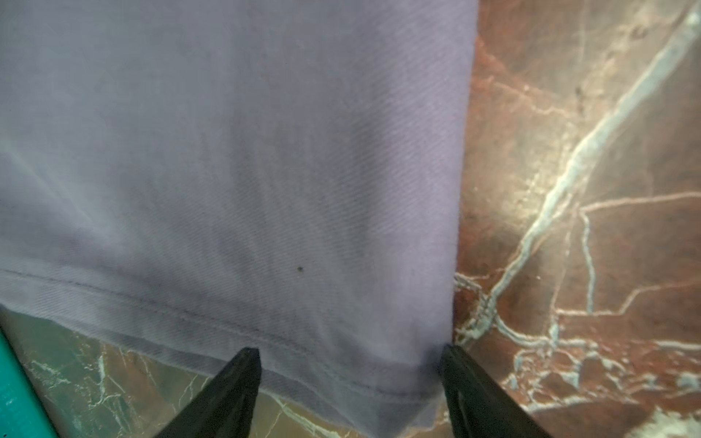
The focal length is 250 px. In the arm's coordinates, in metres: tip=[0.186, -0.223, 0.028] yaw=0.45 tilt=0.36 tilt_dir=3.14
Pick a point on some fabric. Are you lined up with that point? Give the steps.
Fabric: at (232, 143)
Where the gripper would land: (352, 347)
Offset right in the picture ≈ -0.050 m
Offset up in the picture ≈ 0.073 m
Picture right, in the arm's axes = (cos(yaw), sin(yaw)) = (cos(0.45), sin(0.45)) = (0.900, 0.435)
Picture up, in the arm's axes = (-sin(yaw), cos(yaw)) = (-0.435, 0.900)
Move = offset right × picture right + offset up × picture up = -0.050 × (0.900, 0.435) + 0.073 × (-0.435, 0.900) = (-0.077, 0.044) m
Goal = tip + move = (0.186, -0.223) + (-0.077, 0.044) = (0.109, -0.179) m
Distance to move = √((-0.077)² + 0.044²) = 0.089 m
Lined up (within 0.02 m)? 0.089 ≥ 0.02, so no
